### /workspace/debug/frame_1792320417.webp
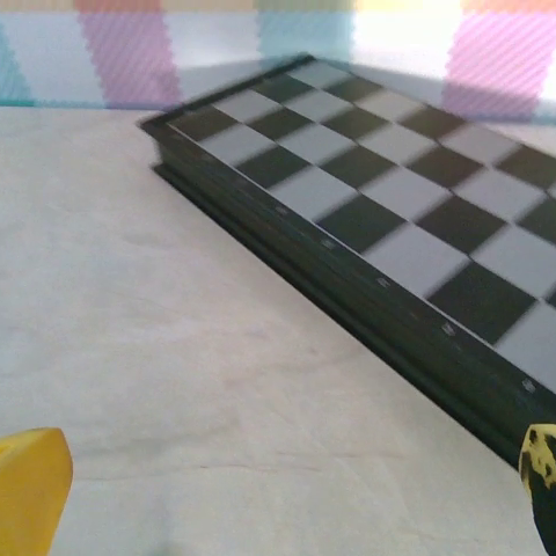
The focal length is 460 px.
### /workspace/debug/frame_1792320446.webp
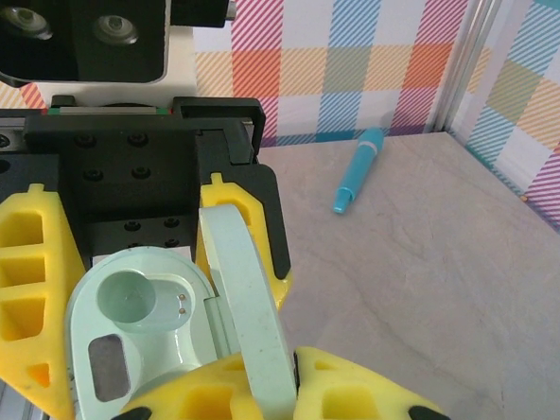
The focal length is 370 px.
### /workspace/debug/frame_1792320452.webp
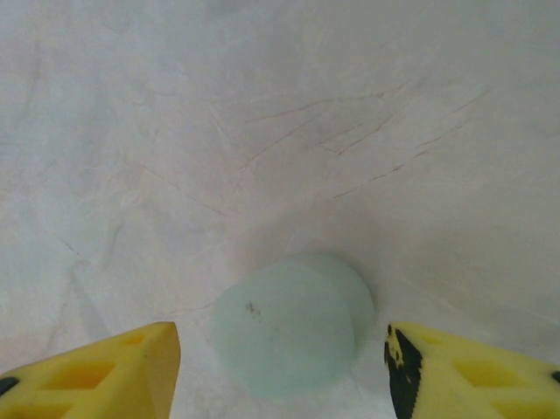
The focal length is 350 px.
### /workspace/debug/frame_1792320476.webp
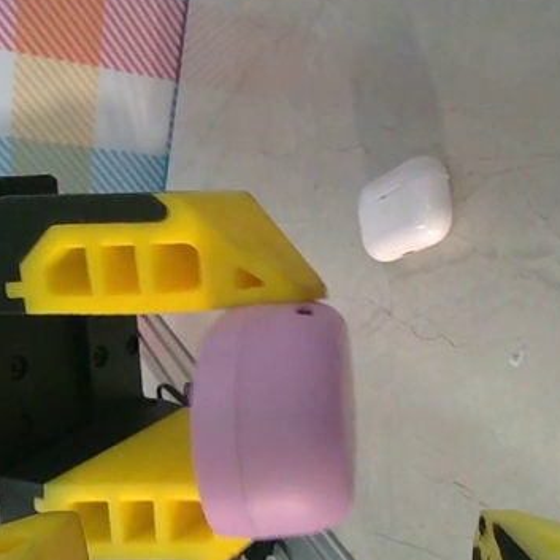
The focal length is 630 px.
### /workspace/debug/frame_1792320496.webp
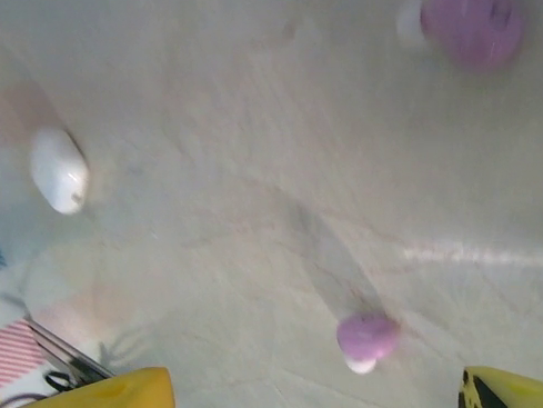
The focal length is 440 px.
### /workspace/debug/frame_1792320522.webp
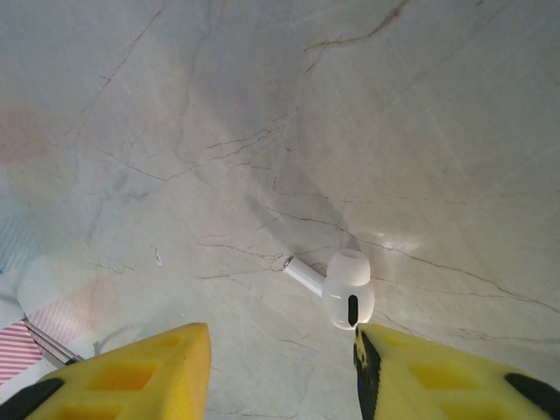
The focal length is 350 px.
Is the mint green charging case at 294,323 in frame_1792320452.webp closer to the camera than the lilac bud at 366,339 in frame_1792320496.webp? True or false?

true

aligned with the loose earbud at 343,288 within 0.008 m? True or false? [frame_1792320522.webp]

false

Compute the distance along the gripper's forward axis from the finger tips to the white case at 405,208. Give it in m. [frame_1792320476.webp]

0.228

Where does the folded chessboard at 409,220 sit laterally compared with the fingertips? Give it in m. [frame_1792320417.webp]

right: 0.068

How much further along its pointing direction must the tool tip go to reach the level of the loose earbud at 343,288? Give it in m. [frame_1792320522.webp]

0.013

